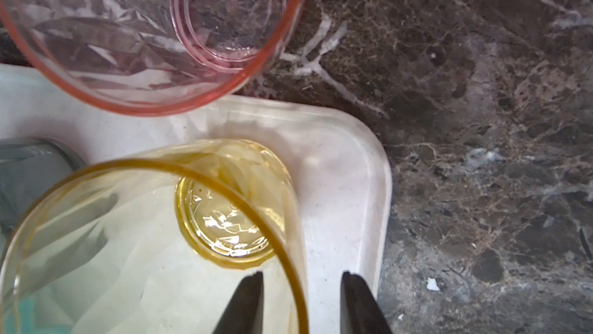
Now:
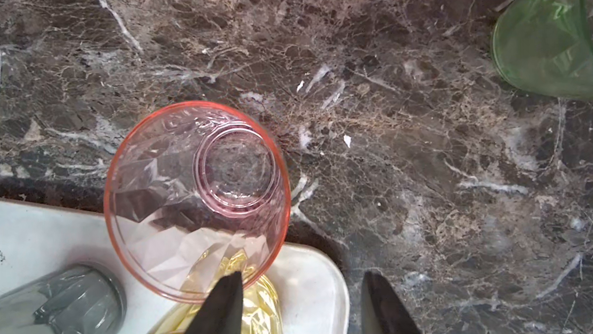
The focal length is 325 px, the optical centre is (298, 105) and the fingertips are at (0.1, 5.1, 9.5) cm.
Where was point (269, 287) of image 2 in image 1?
[278, 162]
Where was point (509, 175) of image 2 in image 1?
out of view
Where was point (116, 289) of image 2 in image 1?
[75, 166]
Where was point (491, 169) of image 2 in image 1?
out of view
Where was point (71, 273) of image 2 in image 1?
[15, 142]
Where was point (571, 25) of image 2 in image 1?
out of view
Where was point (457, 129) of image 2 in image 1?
out of view
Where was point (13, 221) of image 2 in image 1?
out of view
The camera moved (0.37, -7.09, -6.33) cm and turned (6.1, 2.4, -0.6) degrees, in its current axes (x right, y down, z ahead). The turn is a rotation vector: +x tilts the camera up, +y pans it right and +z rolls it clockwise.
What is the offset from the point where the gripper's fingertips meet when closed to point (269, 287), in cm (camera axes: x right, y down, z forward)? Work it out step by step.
Match in image 1: (278, 162)
Lens distortion: small, but non-square pixels can throw off triangulation
Depth: about 22.2 cm
Right of the camera: about -2.0 cm
Down from the camera: about 11.6 cm
From the fingertips = (right, down, depth) - fingertips = (-2.0, 11.6, 22.2) - (0.1, 5.1, 9.5) = (-2.1, 6.5, 12.7) cm
If I closed now, would that point be between the fingertips? no
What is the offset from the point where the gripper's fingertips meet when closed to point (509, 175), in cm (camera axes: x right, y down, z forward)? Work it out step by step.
Match in image 1: out of view, so can't triangulate
Depth: about 22.9 cm
Right of the camera: about 14.9 cm
Down from the camera: about 4.6 cm
From the fingertips = (right, down, depth) - fingertips = (14.9, 4.6, 22.9) - (0.1, 5.1, 9.5) = (14.8, -0.5, 13.4) cm
If I closed now, would that point be between the fingertips? no
